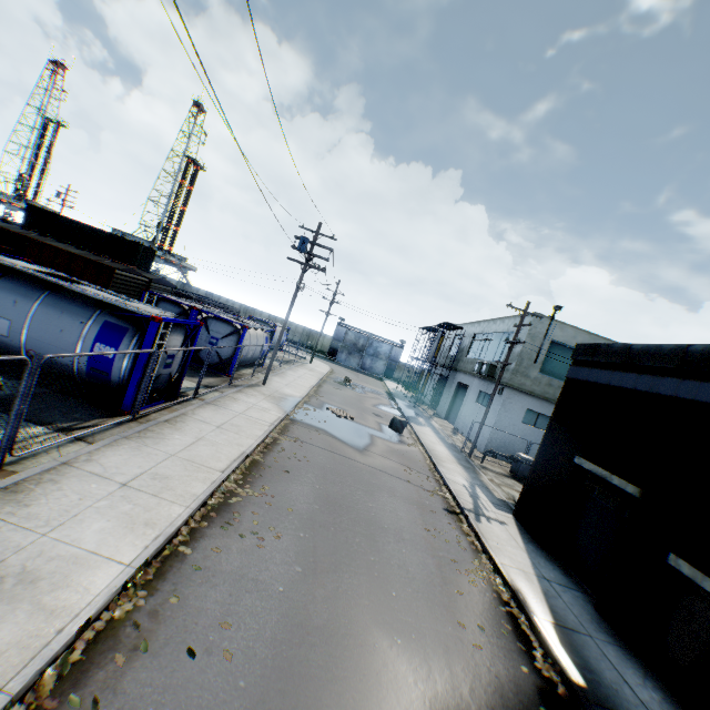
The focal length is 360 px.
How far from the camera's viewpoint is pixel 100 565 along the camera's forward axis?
5203 mm

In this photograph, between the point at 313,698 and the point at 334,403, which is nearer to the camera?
the point at 313,698

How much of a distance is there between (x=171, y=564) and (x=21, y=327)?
29.5ft

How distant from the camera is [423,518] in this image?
36.7ft

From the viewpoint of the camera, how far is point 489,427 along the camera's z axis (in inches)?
944

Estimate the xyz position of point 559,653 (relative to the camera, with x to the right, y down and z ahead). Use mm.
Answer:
(3980, 5813, 6902)

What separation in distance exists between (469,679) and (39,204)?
96874 mm

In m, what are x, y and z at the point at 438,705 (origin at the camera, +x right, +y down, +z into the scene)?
(1.22, 5.10, 5.18)

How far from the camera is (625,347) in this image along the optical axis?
1116 cm

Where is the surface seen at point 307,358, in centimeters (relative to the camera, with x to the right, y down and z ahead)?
(-588, 48, 4425)

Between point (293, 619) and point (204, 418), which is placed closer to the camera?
point (293, 619)

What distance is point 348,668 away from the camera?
523 cm

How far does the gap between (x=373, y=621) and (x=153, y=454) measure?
629 cm

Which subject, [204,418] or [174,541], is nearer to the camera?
[174,541]

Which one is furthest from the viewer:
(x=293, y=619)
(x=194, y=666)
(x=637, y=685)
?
(x=637, y=685)

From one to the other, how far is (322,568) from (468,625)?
10.3 feet

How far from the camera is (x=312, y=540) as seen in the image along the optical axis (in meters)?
7.98

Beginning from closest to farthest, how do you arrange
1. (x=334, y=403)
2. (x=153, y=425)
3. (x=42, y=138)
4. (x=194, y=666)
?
(x=194, y=666), (x=153, y=425), (x=334, y=403), (x=42, y=138)

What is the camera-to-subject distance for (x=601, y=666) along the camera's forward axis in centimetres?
700

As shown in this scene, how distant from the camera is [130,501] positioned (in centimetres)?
678

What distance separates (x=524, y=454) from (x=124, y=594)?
21823 millimetres

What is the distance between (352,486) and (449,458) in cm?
947

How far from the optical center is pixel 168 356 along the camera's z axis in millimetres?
11508
